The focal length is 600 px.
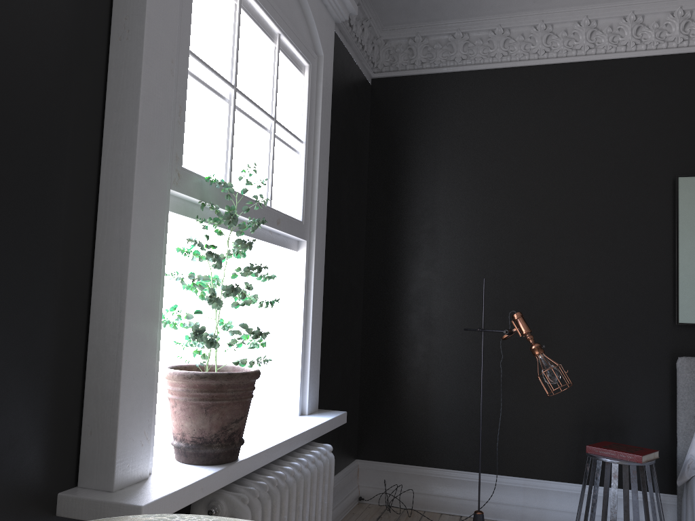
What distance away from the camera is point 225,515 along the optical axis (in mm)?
2165

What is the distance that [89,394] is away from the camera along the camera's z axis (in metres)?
1.88

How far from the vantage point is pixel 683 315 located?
14.0ft

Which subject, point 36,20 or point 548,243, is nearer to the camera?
point 36,20

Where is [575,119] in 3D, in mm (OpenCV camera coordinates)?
(1754, -1182, 4634)

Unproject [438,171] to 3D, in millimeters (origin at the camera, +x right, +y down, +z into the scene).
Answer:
(745, -827, 4911)

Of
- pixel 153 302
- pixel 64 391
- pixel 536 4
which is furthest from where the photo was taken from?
pixel 536 4

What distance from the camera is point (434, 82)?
4985mm

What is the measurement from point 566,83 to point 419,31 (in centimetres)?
125

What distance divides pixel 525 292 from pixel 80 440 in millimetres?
3543

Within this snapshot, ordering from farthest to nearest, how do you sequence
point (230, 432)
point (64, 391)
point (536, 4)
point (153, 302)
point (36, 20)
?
point (536, 4)
point (230, 432)
point (153, 302)
point (64, 391)
point (36, 20)

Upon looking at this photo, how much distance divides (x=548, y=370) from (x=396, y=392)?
4.75 ft

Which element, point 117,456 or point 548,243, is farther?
point 548,243

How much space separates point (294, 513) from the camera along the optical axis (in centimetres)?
257

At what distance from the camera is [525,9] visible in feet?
15.3

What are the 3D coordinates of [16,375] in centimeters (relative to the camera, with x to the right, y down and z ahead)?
(-91, 28, 165)

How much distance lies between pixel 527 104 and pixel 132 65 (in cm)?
357

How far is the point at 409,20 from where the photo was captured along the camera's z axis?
4904 millimetres

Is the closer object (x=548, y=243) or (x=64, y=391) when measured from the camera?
(x=64, y=391)

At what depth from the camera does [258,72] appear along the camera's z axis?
2859 mm

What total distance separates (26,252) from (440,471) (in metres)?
3.79

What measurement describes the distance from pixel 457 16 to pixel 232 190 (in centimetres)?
333

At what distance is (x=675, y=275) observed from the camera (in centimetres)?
430
